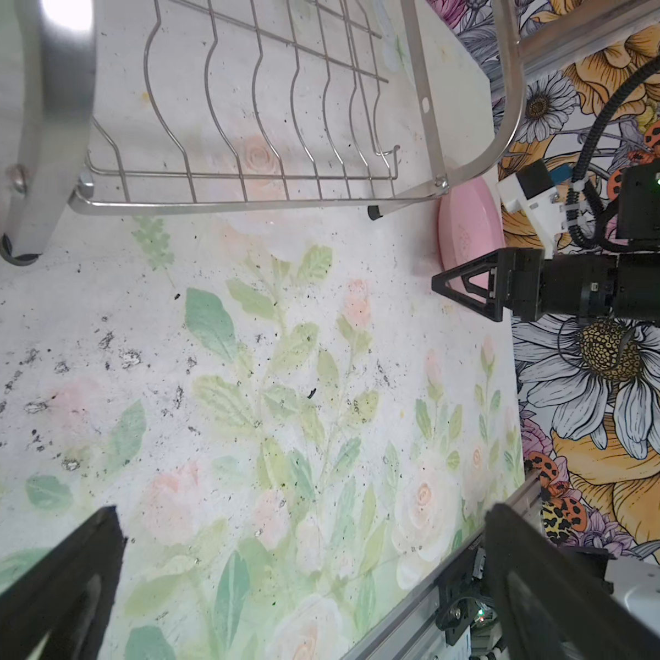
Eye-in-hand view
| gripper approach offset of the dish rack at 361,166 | 346 millimeters |
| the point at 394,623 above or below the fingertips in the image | below |
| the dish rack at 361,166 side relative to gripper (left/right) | right |
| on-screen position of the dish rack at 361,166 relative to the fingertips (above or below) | above |
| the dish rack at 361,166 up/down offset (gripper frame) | 47 millimeters up |
